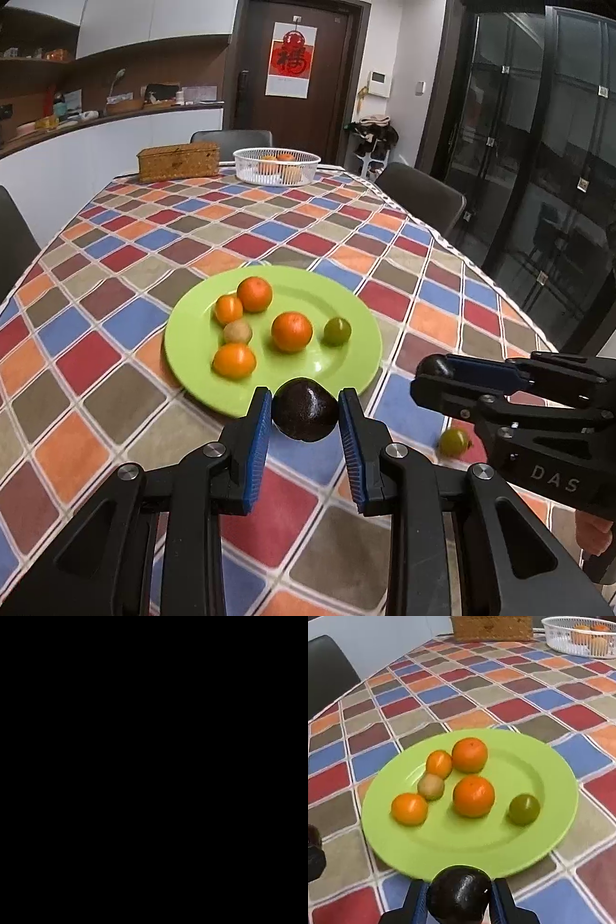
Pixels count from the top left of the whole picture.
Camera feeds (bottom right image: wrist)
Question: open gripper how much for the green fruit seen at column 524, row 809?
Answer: About 2.8 centimetres.

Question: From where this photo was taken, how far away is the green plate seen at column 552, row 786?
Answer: About 27.8 centimetres.

